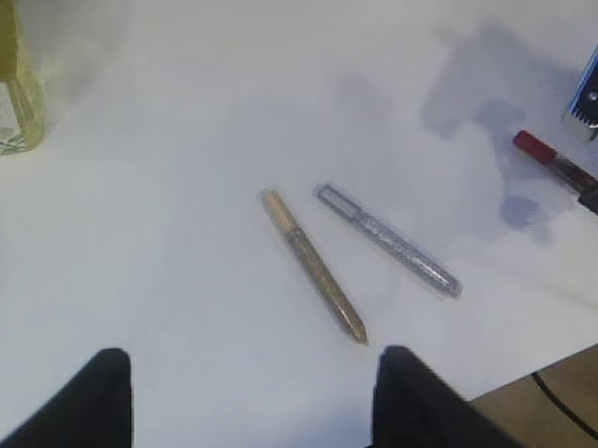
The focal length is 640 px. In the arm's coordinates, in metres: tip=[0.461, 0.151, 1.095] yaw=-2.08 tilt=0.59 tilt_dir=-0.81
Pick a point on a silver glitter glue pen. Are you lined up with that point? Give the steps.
Silver glitter glue pen: pixel (404, 250)
Where the gripper would land: (154, 359)
Gap right in the image ≈ 0.180 m
Gap up in the image ≈ 0.080 m
Image right, in the arm's axes = (cos(yaw), sin(yaw)) = (cos(-2.08), sin(-2.08)) = (-0.487, -0.873)
Image up, in the arm's axes = (-sin(yaw), cos(yaw)) = (0.873, -0.487)
Move = gap right · image right + gap up · image up = 0.180 · (-0.487, -0.873) + 0.080 · (0.873, -0.487) = (-0.018, -0.196) m
New position = tip + move = (0.461, 0.151) + (-0.018, -0.196) = (0.443, -0.045) m
Length of the move = √((-0.018)² + (-0.196)²) = 0.197 m
Lined up (within 0.02 m)? 0.197 ≥ 0.02, so no
